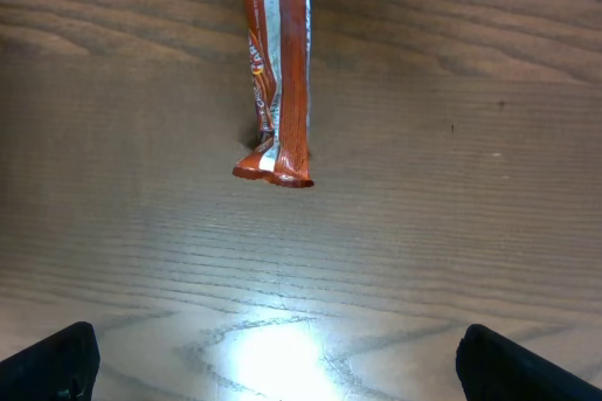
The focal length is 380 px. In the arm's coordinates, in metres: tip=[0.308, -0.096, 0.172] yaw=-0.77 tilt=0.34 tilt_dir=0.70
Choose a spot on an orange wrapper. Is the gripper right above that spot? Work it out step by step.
Orange wrapper: at (276, 105)
Spot straight below the gripper: (264, 228)
Error right in the image ≈ 0.005 m
Error up in the image ≈ 0.081 m
Image right, in the arm's axes = (cos(yaw), sin(yaw)) = (cos(-0.77), sin(-0.77)) = (0.718, -0.696)
Image up, in the arm's axes = (-sin(yaw), cos(yaw)) = (0.696, 0.718)
Move = error right · image right + error up · image up = 0.005 · (0.718, -0.696) + 0.081 · (0.696, 0.718) = (0.060, 0.055) m
New position = tip + move = (0.308, -0.096) + (0.060, 0.055) = (0.368, -0.041) m
Length of the move = √(0.060² + 0.055²) = 0.081 m
Lined up (within 0.02 m)? 0.081 ≥ 0.02, so no
